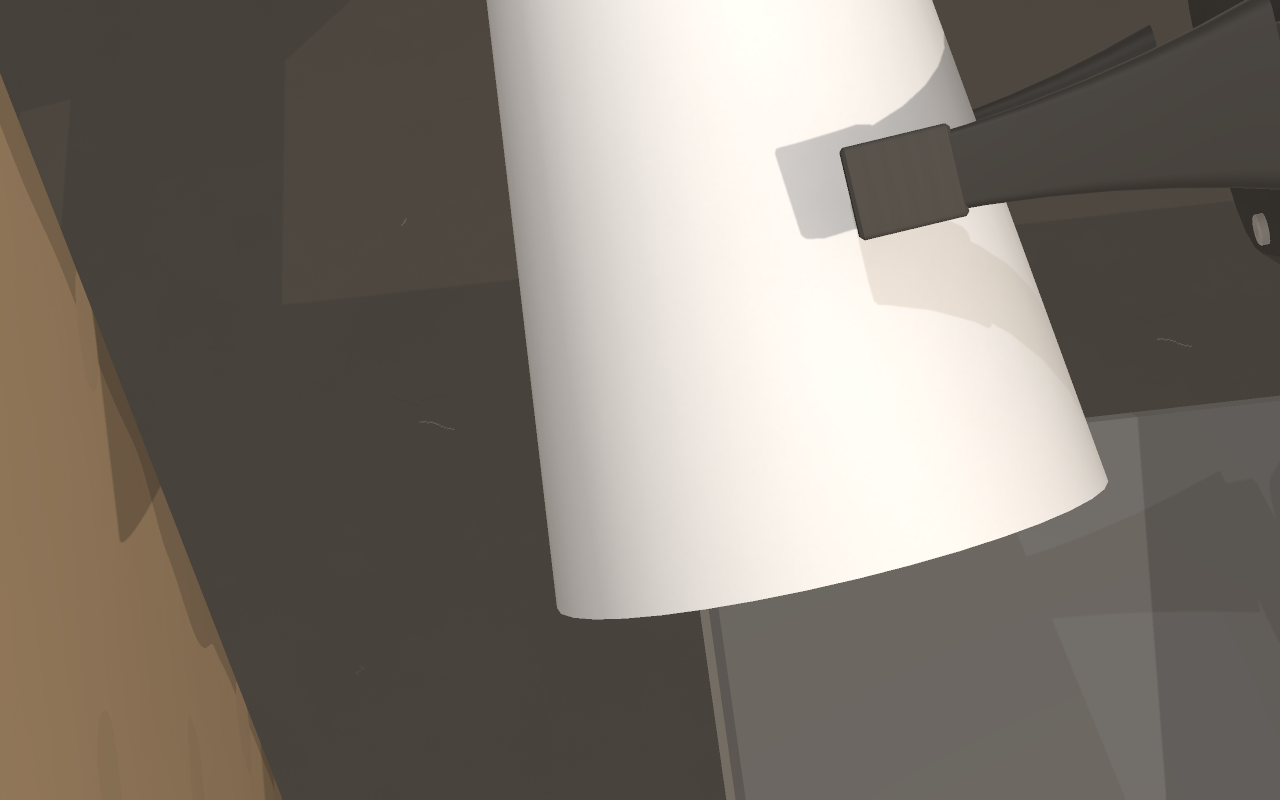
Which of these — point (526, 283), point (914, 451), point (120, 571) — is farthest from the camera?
point (120, 571)

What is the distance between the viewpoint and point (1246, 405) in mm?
659

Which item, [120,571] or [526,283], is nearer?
[526,283]

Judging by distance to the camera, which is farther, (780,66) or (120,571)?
(120,571)

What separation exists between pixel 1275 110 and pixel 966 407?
6.0 cm

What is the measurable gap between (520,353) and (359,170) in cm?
12.6

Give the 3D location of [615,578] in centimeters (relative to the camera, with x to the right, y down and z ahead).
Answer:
(-0.4, 2.6, 42.6)

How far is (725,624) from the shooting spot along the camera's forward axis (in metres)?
0.638

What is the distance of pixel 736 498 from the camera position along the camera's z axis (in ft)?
1.355

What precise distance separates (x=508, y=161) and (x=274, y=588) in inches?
37.49

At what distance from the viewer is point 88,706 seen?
0.501 metres

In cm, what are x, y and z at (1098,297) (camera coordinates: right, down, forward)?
(22.1, -4.9, 143.4)

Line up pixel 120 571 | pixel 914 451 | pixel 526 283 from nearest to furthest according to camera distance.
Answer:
1. pixel 914 451
2. pixel 526 283
3. pixel 120 571

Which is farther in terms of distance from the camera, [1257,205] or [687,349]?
[1257,205]

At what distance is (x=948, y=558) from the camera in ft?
2.113

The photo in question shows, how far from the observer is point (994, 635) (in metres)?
0.638

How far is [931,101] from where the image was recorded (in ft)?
1.399

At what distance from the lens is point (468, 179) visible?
4.773 ft

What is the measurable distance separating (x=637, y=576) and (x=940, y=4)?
1106 mm

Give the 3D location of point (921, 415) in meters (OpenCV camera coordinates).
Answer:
(0.039, 0.002, 0.414)

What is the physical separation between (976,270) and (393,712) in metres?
0.955

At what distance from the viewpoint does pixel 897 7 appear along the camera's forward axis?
1.398 ft

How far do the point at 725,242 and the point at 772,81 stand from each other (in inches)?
0.92
